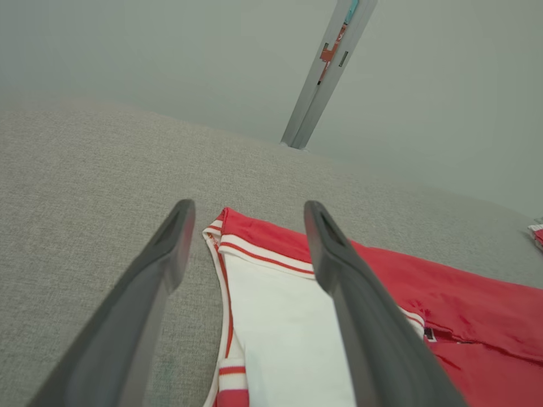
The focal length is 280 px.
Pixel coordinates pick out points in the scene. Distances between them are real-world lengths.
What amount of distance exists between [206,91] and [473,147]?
77.9cm

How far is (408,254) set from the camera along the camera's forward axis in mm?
321

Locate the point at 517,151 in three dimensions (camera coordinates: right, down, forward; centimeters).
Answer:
(73.7, -15.8, 87.0)

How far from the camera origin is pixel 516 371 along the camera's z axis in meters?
0.243

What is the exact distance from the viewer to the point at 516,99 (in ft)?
2.498

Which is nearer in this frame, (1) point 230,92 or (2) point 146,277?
(2) point 146,277

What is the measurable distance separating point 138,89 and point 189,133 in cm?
39.1

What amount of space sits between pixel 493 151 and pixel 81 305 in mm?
1072

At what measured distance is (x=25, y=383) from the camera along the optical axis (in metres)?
0.127

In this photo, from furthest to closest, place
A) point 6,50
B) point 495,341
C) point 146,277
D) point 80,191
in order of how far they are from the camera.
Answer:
point 6,50, point 495,341, point 80,191, point 146,277

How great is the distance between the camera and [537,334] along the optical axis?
27.3 cm

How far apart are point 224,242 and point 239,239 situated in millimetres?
13

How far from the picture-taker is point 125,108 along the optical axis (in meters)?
0.377

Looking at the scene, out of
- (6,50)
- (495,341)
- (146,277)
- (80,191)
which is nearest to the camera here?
(146,277)

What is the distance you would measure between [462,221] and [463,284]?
181 mm

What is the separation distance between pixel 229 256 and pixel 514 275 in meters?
0.380

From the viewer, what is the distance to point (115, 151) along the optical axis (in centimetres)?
28.1

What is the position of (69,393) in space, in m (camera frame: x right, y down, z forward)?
(-0.037, 0.035, 0.046)

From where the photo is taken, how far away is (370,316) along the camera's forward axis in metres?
0.068

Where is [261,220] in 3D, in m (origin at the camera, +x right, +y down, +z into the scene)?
(-0.009, 0.015, 0.253)

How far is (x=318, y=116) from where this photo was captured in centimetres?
73.7

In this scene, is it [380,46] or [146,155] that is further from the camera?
[380,46]

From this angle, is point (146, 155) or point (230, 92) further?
point (230, 92)
